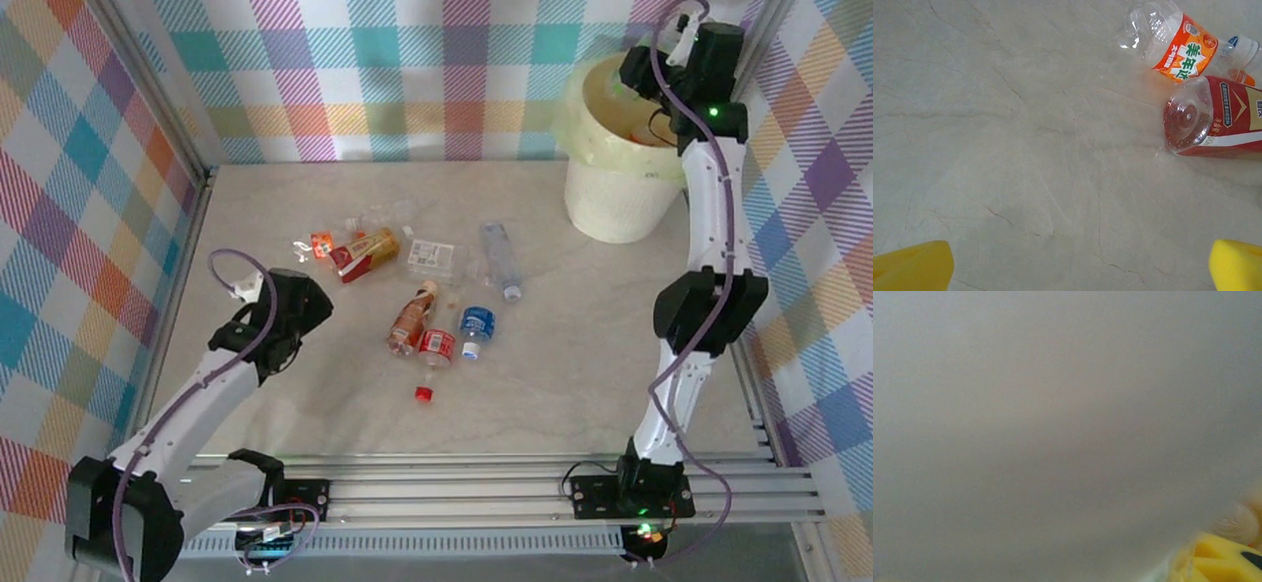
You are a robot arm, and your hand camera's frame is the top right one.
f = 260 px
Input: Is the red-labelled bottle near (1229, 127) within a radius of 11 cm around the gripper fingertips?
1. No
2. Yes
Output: 1
